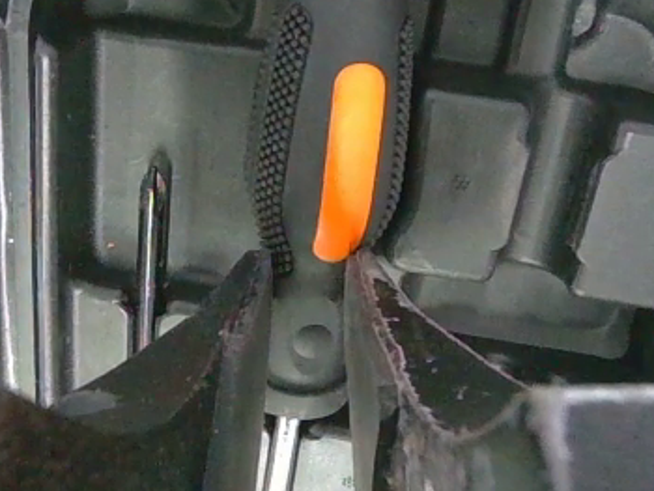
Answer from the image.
[INFO] depth margin point (200, 275) over point (563, 66): 2.2 cm.
[INFO] point (578, 8) depth from viewpoint: 13.5 cm.
[INFO] point (184, 92) depth: 14.6 cm.
[INFO] distance camera to point (118, 81): 14.6 cm.
[INFO] point (92, 170) to point (200, 275) dist: 3.2 cm.
[INFO] Euclidean distance point (563, 66) to point (184, 92): 7.5 cm.
